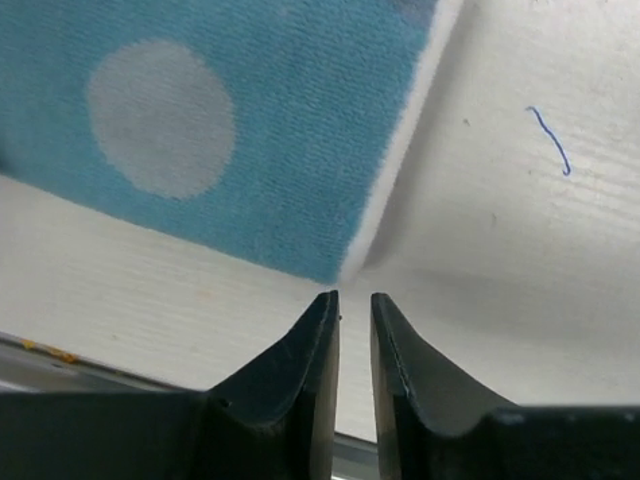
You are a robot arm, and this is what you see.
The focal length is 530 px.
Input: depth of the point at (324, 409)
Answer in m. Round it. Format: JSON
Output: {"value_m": 0.10}
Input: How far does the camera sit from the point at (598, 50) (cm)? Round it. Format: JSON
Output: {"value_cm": 14}
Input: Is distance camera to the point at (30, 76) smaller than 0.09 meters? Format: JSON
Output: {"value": false}
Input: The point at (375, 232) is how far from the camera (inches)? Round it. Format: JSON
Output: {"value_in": 6}
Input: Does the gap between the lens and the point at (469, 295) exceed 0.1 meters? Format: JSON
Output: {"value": true}
